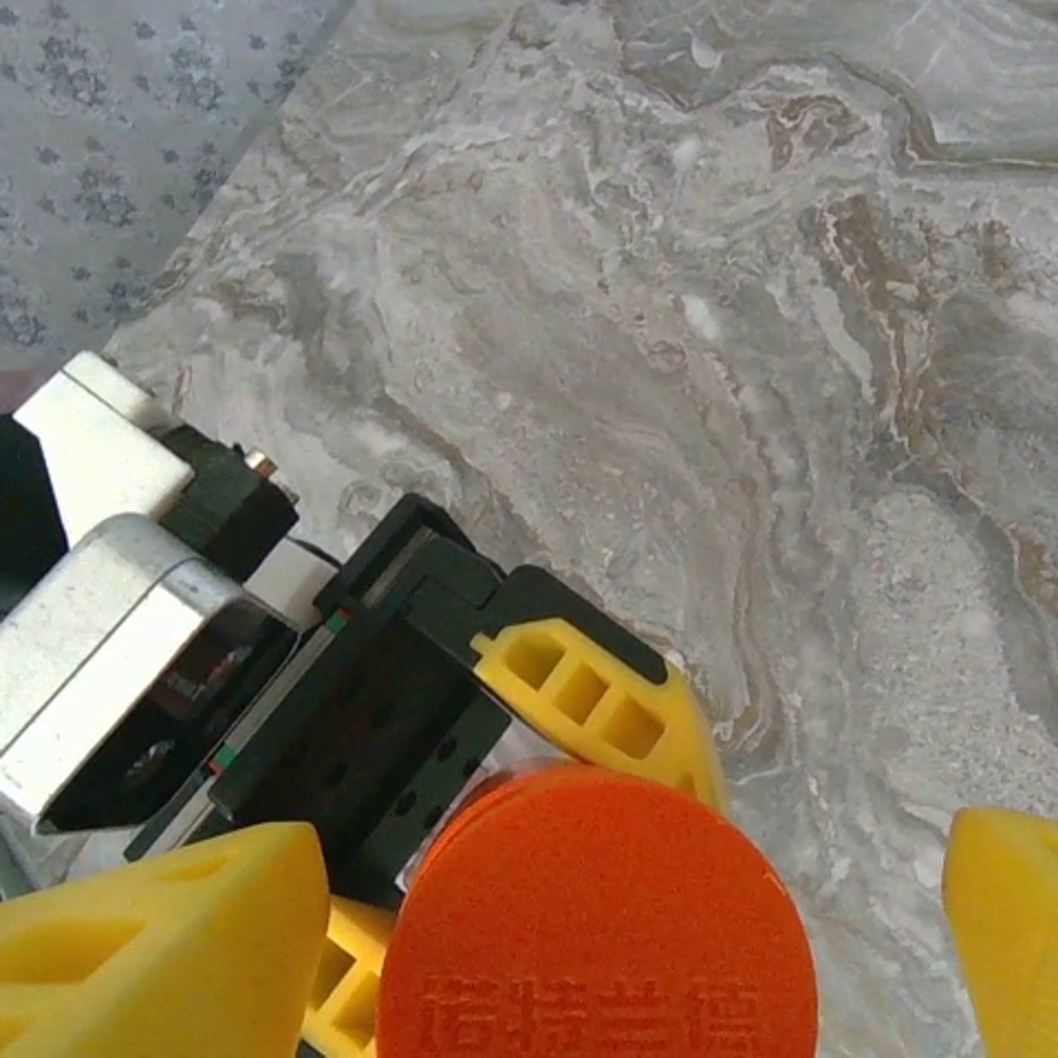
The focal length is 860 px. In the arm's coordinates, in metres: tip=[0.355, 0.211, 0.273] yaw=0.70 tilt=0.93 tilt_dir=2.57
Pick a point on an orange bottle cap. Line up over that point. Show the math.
Orange bottle cap: pixel (589, 913)
Where the gripper would land: (649, 858)
Offset right in the picture ≈ -0.007 m
Offset up in the picture ≈ -0.005 m
Picture right, in the arm's axes = (cos(yaw), sin(yaw)) = (cos(0.70), sin(0.70)) = (0.765, 0.644)
Picture up, in the arm's axes = (-sin(yaw), cos(yaw)) = (-0.644, 0.765)
Move = offset right * picture right + offset up * picture up = -0.007 * (0.765, 0.644) + (-0.005) * (-0.644, 0.765) = (-0.002, -0.008) m
Target = tip + move = (0.355, 0.211) + (-0.002, -0.008) = (0.353, 0.203) m
Length of the move = sqrt((-0.002)^2 + (-0.008)^2) = 0.008 m
Lined up already (within 0.02 m)? 0.008 < 0.02, so yes
